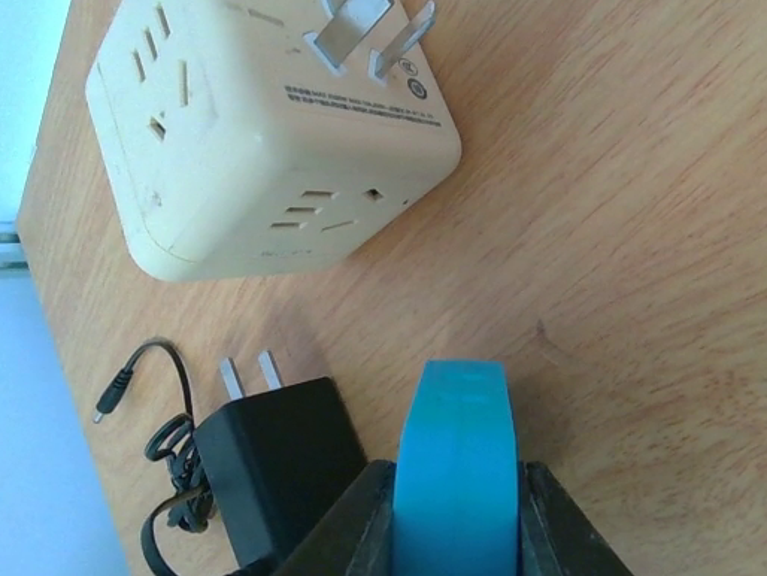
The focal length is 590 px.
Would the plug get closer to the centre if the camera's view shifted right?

No.

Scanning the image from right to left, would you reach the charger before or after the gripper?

After.

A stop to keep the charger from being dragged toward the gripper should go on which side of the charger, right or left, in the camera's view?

Right.

